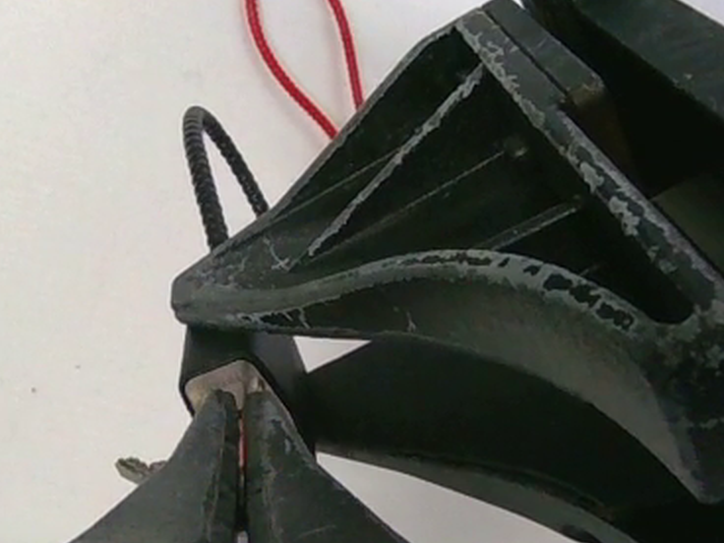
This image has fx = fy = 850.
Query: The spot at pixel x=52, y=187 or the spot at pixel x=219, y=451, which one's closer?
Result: the spot at pixel x=219, y=451
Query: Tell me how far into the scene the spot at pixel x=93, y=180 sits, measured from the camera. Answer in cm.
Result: 36.6 cm
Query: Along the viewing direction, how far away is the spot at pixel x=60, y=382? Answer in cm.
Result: 35.7 cm
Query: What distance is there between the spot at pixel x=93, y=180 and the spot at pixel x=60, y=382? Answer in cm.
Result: 9.1 cm
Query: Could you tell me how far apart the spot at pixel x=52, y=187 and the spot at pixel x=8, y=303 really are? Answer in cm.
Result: 5.4 cm
